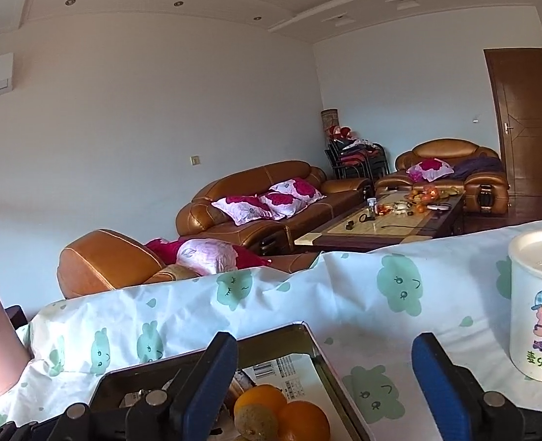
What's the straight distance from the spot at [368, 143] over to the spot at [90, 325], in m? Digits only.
4.26
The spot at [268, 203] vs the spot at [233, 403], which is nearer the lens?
spot at [233, 403]
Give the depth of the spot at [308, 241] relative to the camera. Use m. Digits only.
1.72
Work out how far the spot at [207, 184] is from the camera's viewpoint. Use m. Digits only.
3.06
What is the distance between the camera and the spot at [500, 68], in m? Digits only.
2.81
